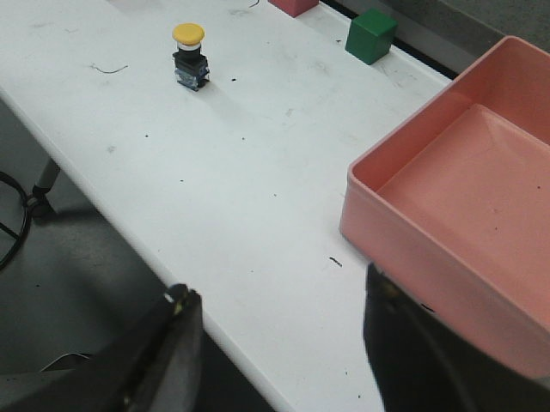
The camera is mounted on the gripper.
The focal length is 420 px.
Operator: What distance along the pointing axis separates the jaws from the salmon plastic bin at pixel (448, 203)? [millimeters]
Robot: 357
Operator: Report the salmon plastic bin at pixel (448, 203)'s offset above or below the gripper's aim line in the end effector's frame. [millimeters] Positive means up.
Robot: -109
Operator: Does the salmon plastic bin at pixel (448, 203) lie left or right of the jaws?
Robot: right
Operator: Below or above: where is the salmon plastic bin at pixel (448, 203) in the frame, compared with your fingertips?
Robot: above
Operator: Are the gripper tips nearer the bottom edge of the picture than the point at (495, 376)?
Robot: no
